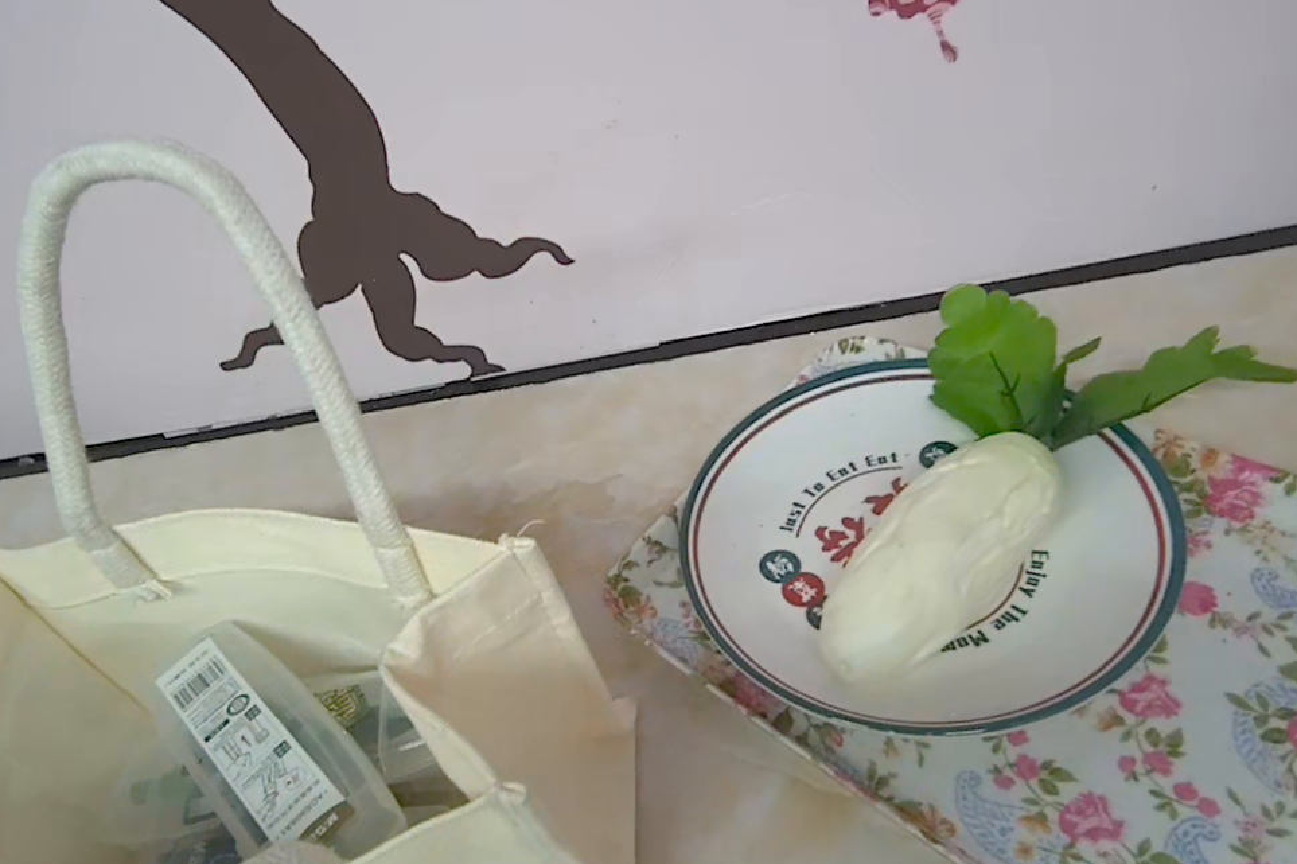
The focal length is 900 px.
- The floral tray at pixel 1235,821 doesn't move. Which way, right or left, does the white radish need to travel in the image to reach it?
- Right.
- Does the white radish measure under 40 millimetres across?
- No.
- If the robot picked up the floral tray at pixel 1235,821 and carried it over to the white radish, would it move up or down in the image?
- Up.
